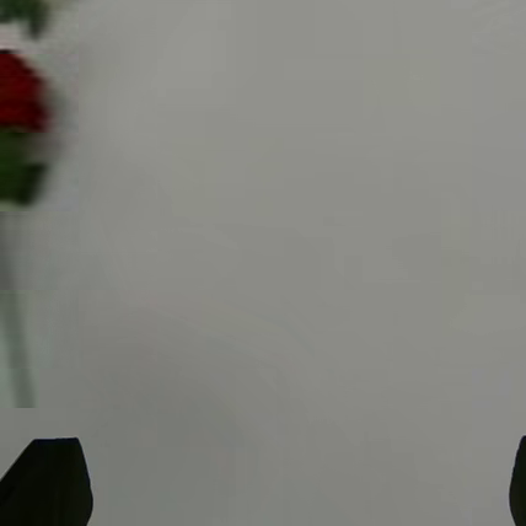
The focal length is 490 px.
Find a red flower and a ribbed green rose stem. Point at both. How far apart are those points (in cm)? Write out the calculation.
Red flower: pixel (21, 95), depth ≈ 40.8 cm
Ribbed green rose stem: pixel (19, 392), depth ≈ 40.7 cm
Gap in the image plane ≈ 25.3 cm
Depth gap = 40.8 - 40.7 = 0.1 cm
Total distance = √(gap in the image plane² + depth gap²) = √(25.3² + 0.1²) = 25.3 cm
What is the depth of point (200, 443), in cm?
35.0
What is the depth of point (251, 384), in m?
0.346
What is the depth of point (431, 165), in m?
0.331
